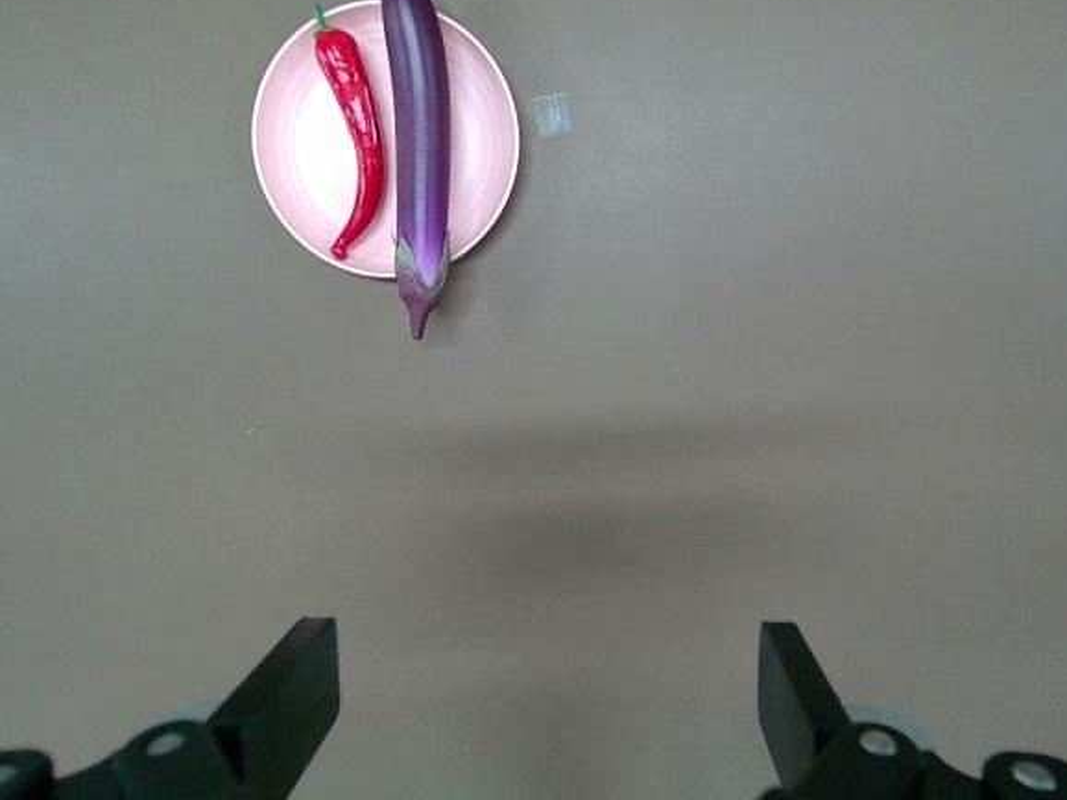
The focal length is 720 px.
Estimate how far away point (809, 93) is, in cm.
53.3
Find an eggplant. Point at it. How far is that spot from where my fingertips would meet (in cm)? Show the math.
Where the fingertips would meet: pixel (551, 635), depth ≈ 16.4 cm
Eggplant: pixel (416, 50), depth ≈ 47.6 cm
Forward = object depth - fingertip depth = 47.6 - 16.4 = 31.2 cm
Right of the fingertips ≈ -11.0 cm
Down from the fingertips ≈ -27.2 cm
Straight-line distance = sqrt(forward^2 + right^2 + down^2) = sqrt(31.2^2 + (-11.0)^2 + (-27.2)^2) = 42.8 cm
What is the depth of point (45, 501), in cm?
59.6
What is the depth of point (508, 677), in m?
0.606
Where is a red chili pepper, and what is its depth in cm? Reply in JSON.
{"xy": [338, 52], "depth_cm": 50.2}
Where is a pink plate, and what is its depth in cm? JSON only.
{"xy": [305, 161], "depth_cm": 53.9}
